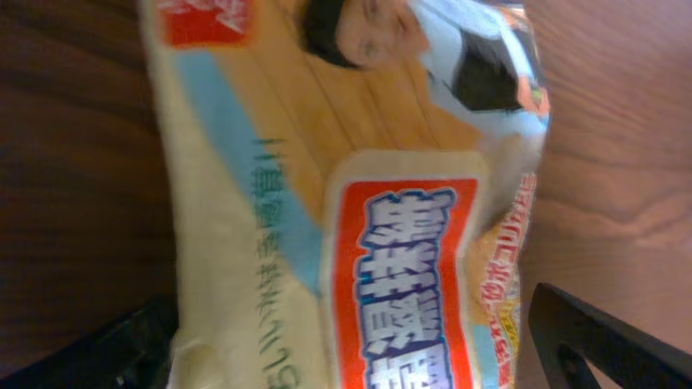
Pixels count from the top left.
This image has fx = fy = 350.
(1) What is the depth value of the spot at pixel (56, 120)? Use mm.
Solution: 84 mm
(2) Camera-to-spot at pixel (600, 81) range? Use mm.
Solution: 217 mm
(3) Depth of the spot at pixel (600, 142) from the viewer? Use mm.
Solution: 220 mm
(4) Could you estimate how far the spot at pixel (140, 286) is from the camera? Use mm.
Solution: 95 mm
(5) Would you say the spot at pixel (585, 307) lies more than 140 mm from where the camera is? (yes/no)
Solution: no
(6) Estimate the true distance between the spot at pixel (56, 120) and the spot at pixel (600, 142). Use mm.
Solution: 270 mm
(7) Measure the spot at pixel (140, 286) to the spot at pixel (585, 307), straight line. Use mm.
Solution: 110 mm
